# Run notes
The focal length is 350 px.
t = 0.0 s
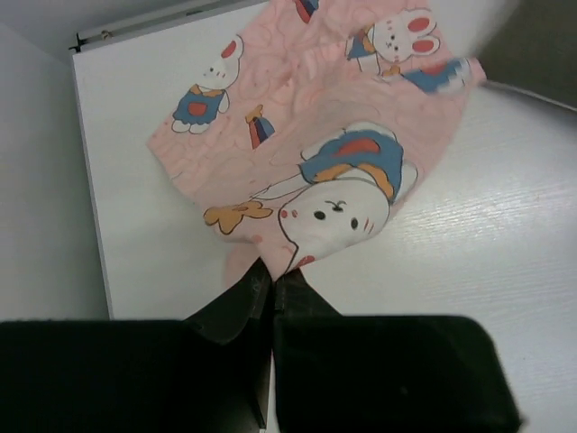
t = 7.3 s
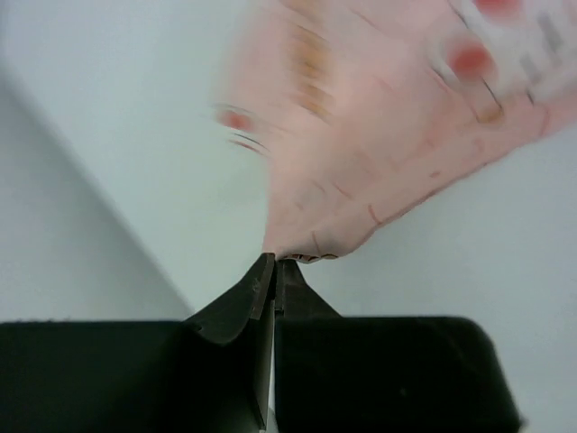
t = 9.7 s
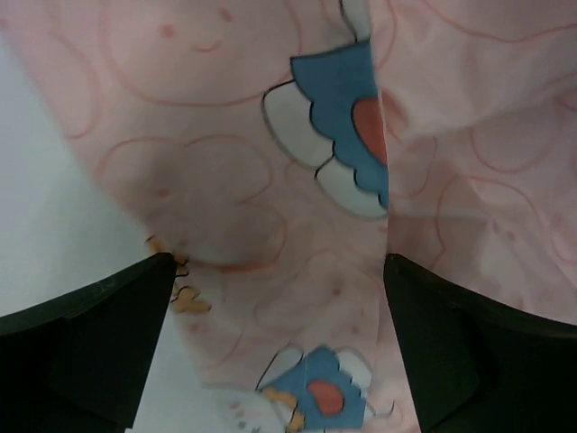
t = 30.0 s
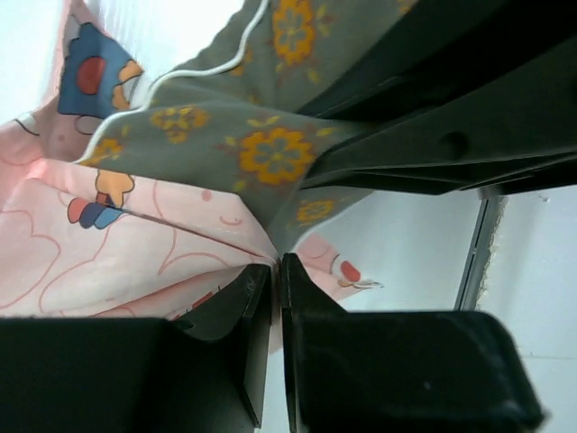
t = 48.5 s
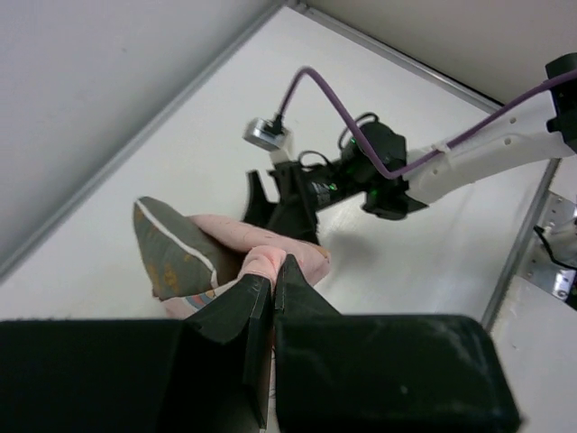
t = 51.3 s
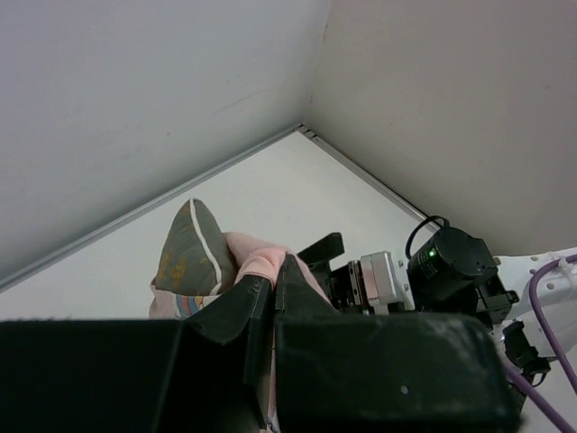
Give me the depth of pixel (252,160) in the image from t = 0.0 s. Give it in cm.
Roughly 38.4 cm.
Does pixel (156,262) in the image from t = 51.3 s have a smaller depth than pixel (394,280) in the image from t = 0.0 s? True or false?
False.
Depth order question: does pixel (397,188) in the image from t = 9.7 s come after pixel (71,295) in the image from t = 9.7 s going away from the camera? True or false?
True.
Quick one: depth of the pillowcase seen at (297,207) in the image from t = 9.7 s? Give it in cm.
Roughly 14.0 cm.
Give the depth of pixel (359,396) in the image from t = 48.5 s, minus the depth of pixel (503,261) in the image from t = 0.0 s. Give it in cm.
-32.4 cm.
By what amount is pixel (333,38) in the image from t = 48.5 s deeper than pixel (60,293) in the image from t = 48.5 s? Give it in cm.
Roughly 25.0 cm.
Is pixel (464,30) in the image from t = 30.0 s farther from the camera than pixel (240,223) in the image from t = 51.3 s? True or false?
False.
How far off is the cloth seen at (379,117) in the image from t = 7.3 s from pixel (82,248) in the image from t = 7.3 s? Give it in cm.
Roughly 41.6 cm.
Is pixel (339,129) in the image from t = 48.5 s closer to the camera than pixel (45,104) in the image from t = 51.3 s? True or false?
False.
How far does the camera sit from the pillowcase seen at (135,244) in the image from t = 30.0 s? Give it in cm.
Roughly 14.1 cm.
